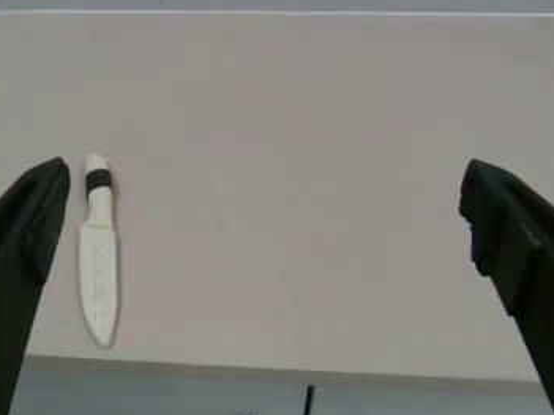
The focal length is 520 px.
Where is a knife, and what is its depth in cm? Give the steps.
Pixel: (98, 253)
Opposite edges: (77, 251), (116, 250)
Apparent size = √((116 - 77)² + (251 - 250)²) = 39 px
Real size ≈ 2.9 cm
Distance = focal length · real size / apparent size = 520 · 2.9 / 39 = 38.7 cm
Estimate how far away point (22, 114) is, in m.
0.520
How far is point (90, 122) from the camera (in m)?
0.506
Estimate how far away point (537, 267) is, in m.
0.094
